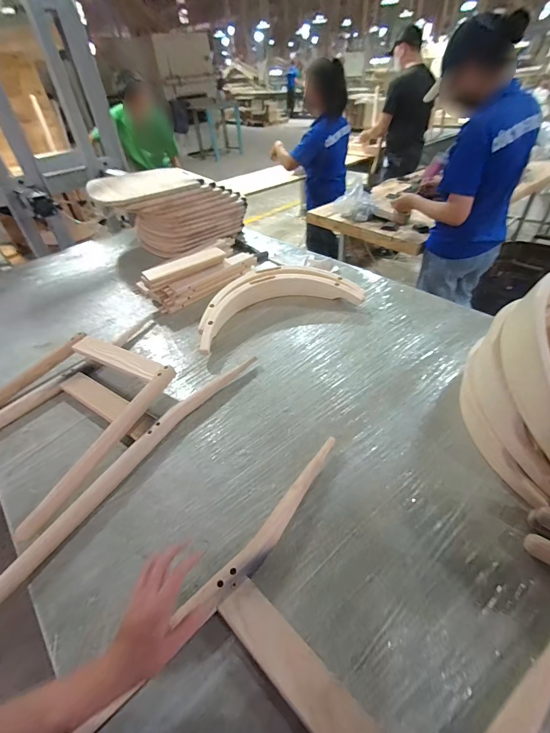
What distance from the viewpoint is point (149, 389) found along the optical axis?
779mm

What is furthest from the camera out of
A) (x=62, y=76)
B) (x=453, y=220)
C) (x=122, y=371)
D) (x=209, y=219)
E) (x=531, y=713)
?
(x=62, y=76)

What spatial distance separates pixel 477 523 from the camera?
0.57 metres

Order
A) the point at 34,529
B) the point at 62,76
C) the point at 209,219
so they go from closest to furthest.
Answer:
the point at 34,529
the point at 209,219
the point at 62,76

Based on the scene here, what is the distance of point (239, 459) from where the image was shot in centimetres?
69.9

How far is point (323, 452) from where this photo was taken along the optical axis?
671 millimetres

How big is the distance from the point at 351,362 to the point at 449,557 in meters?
0.48

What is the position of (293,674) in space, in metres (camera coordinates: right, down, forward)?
(0.023, 0.390, 0.425)

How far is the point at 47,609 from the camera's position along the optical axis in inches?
20.27

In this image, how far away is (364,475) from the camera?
653mm

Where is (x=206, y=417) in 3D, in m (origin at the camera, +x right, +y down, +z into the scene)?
(-0.160, 0.120, 0.783)

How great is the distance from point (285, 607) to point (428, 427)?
0.45 meters

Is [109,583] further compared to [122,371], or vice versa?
[122,371]

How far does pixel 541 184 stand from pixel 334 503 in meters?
2.38

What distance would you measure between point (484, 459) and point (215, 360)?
0.67 metres

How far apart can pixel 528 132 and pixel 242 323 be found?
1118mm

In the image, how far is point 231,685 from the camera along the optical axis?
0.44m

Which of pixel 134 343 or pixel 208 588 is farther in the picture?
pixel 134 343

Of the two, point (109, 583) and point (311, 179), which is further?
point (311, 179)

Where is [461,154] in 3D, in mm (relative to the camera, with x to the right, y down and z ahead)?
(638, -723, 1146)

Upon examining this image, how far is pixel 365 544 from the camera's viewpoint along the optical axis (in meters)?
0.56

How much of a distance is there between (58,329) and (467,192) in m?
1.49

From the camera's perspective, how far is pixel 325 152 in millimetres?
2039
